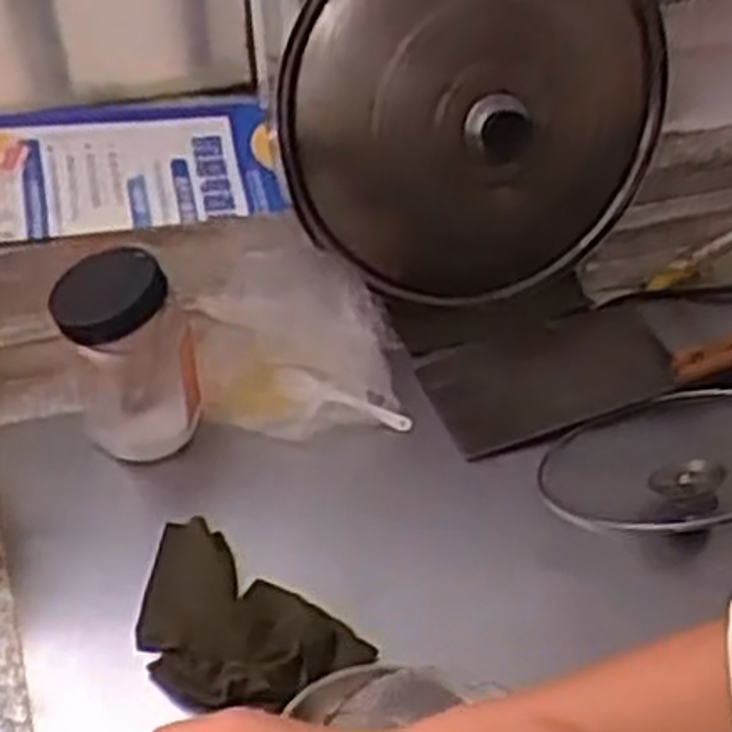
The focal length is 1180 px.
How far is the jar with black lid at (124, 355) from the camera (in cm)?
91.0
